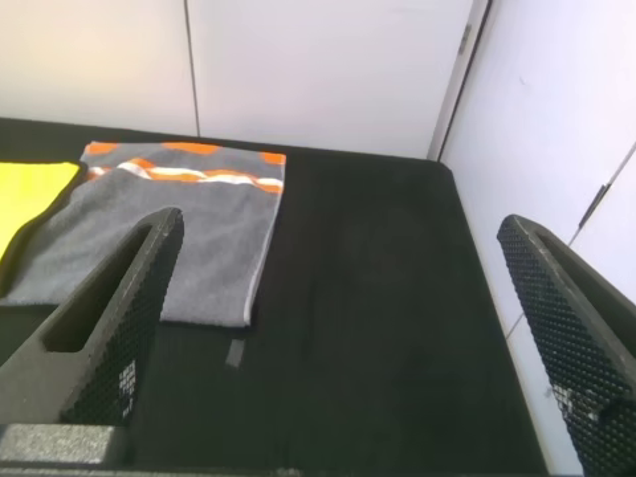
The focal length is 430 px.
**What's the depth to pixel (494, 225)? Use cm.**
About 54.1 cm.

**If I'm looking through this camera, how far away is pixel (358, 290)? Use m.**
About 0.491 m.

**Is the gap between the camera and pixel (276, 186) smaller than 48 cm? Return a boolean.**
False

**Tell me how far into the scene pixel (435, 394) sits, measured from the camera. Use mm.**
About 400 mm.

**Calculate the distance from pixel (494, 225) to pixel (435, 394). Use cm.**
About 24.1 cm.

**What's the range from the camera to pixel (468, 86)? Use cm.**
About 66.0 cm.

